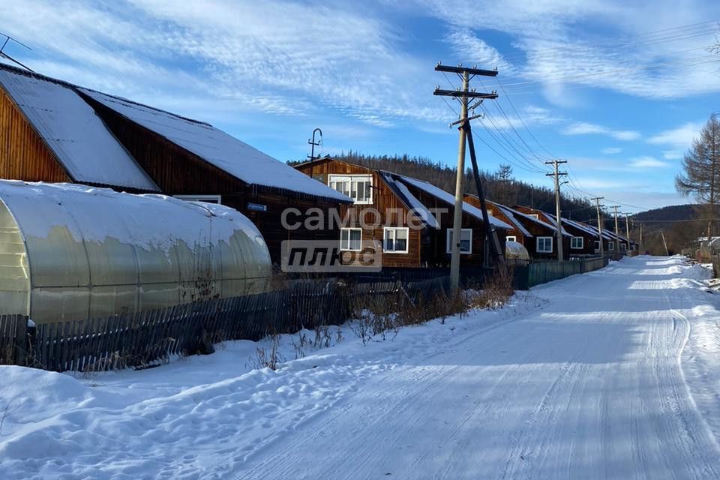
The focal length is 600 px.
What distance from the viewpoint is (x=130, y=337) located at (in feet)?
29.0

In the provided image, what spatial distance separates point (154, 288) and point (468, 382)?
21.3ft

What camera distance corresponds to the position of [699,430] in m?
6.13

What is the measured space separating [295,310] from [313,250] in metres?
11.8

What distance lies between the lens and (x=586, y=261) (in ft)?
165

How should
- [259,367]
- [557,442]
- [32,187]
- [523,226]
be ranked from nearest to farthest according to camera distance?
[557,442] < [259,367] < [32,187] < [523,226]

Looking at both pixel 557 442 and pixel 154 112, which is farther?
pixel 154 112

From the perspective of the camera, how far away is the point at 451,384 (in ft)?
26.0

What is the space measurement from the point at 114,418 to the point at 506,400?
172 inches

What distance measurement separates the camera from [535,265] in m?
31.6

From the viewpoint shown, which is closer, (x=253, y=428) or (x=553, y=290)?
(x=253, y=428)

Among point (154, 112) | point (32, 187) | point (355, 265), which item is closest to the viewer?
point (32, 187)

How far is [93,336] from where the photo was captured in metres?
8.34

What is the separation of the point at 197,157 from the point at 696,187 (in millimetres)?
47370

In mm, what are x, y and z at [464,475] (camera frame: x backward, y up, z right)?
(-4824, -1899, 845)

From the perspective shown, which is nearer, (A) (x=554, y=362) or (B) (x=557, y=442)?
(B) (x=557, y=442)

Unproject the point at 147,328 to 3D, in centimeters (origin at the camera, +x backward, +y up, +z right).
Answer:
(-913, -136, -325)

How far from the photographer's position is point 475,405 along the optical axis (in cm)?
692

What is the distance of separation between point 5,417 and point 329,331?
845cm

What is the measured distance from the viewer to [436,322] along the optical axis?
14.0 meters

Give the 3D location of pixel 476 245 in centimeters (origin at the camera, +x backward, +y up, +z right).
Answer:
(-3653, -34, 713)

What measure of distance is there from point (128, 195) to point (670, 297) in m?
21.2

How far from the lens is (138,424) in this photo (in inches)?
220
